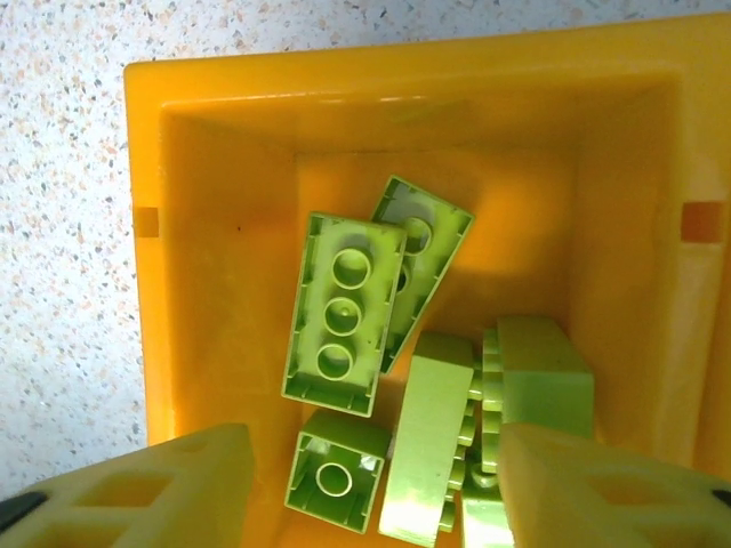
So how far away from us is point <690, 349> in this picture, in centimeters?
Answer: Close to 8.0 centimeters.
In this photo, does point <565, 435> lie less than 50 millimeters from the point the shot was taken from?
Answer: no
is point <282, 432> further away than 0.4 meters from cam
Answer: no
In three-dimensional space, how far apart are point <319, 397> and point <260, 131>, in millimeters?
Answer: About 84 millimeters.
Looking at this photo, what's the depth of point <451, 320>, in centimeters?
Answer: 16.4 centimeters, roughly.
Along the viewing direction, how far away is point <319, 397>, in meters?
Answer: I'd say 0.146 meters.
